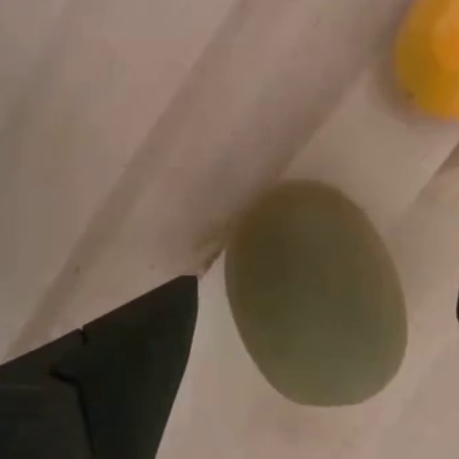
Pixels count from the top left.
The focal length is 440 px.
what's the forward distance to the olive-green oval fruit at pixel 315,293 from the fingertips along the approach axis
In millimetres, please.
That'd be 13 millimetres.
